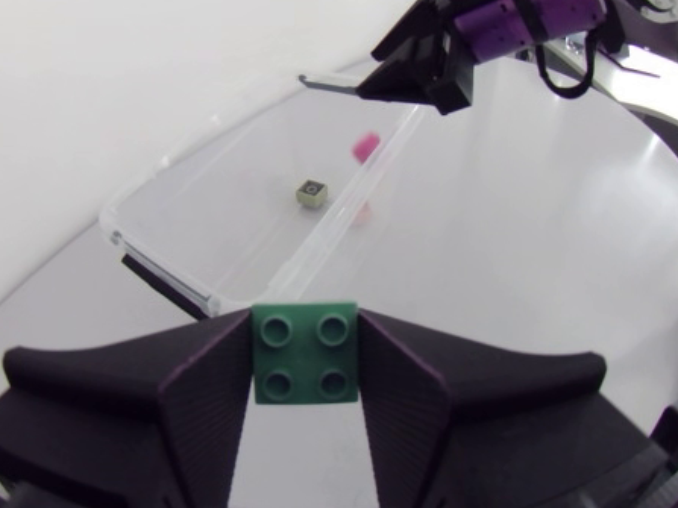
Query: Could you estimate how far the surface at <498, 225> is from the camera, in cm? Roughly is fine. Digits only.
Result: 43
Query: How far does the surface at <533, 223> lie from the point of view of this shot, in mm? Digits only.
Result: 427
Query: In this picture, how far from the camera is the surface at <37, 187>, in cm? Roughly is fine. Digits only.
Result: 37
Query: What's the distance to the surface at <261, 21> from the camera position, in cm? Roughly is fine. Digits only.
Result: 52
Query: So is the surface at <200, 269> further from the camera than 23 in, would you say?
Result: no
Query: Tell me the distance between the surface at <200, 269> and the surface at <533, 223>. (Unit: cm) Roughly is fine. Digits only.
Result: 45
